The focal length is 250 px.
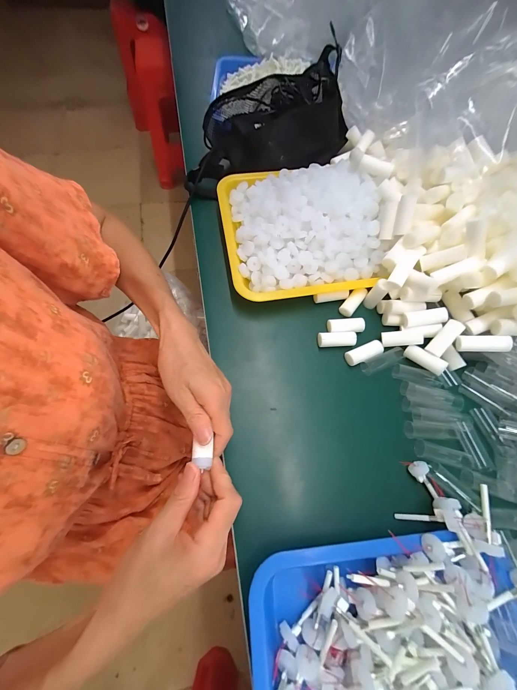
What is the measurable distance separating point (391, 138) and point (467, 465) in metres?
0.53

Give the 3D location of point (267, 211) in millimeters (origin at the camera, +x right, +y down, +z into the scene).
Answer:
(14, -203, 383)

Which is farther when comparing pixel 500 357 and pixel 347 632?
pixel 500 357

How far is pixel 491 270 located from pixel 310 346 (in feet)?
0.76

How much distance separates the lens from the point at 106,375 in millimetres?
248

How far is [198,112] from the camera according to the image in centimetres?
110.2

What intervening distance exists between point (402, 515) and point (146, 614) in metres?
0.26

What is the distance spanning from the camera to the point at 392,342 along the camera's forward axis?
35.7 centimetres

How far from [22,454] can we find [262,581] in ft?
0.77

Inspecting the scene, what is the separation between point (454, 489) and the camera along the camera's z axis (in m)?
0.29

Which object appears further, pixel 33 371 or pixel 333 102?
pixel 333 102

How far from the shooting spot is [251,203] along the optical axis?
1.372 ft

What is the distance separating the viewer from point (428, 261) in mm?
348

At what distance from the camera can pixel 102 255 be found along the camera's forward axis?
284mm

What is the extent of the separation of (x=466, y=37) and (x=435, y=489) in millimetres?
756

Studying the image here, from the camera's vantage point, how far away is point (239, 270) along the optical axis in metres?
0.37

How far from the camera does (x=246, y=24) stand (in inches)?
25.62

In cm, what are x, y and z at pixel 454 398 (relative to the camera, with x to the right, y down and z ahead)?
(24.2, 6.6, 31.0)

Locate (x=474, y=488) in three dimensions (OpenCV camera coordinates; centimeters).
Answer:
(25.2, 16.7, 29.4)

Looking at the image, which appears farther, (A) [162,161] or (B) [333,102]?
(A) [162,161]

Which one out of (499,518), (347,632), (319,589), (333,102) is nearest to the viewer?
(347,632)

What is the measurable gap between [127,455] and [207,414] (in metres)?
0.18

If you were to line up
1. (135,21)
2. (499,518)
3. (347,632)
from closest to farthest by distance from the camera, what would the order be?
(347,632) < (499,518) < (135,21)
